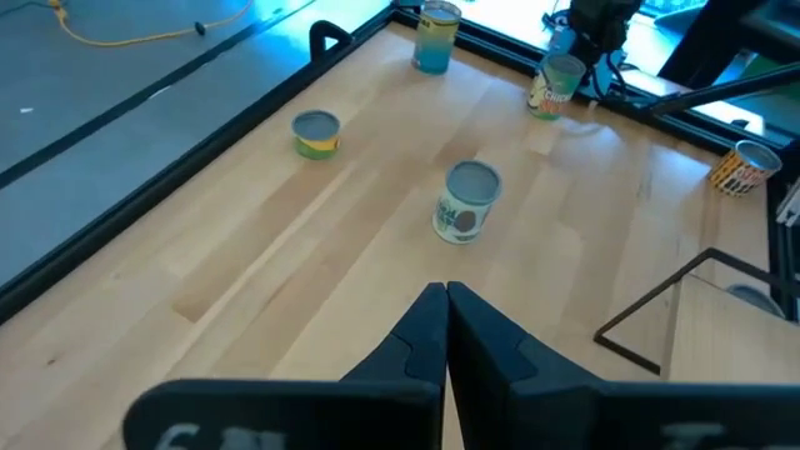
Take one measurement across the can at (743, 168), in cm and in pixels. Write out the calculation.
Real span ≈ 6.4 cm
Edge pixels: (727, 152), (759, 184)
Span in pixels = √((759 − 727)² + (184 − 152)²) = 45 px
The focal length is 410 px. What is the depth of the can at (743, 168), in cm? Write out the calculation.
Depth = focal length × real span / span in pixels = 410 × 6.4 / 45 = 58.3 cm
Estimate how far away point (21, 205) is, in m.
1.457
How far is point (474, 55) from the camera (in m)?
0.771
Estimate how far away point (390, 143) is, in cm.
59.8
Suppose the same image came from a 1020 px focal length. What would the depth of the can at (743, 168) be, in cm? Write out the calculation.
Depth = focal length × real span / span in pixels = 1020 × 6.4 / 45 = 145.1 cm
